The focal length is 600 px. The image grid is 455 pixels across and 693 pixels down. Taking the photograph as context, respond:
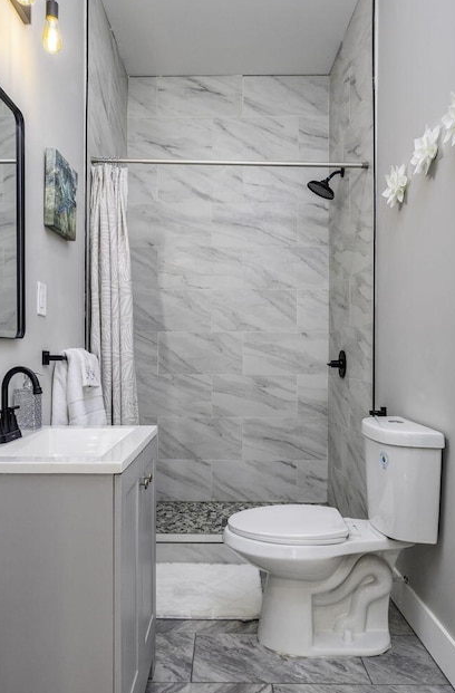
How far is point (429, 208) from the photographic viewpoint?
2016 mm

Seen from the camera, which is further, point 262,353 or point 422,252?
point 262,353

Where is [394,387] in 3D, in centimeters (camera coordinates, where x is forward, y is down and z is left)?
(240, 17, -67)

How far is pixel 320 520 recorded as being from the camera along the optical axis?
2.02m

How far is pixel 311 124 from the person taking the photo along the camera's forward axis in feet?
12.3

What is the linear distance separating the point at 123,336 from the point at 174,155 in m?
1.50

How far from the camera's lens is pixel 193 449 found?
3.68 metres

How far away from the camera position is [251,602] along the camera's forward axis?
2328 mm

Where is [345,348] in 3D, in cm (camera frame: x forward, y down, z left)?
(324, 1, -64)

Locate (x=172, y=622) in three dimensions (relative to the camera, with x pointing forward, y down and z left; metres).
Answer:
(2.16, 1.01, 0.20)

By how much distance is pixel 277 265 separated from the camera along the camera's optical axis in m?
3.71

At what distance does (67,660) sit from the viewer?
122 centimetres

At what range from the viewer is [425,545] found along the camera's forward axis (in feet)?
6.66

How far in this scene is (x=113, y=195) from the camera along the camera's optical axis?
2817 mm

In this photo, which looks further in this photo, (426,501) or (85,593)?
(426,501)

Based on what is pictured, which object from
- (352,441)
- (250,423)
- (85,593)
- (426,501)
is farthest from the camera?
(250,423)

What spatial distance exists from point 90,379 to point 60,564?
1.11 meters

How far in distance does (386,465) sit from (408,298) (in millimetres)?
652

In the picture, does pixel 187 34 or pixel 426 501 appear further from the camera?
pixel 187 34

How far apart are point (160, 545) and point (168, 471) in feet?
3.01

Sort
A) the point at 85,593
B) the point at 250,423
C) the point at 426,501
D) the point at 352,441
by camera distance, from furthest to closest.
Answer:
the point at 250,423 > the point at 352,441 > the point at 426,501 > the point at 85,593

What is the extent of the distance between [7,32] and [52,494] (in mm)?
1338

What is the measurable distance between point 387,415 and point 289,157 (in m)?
1.97
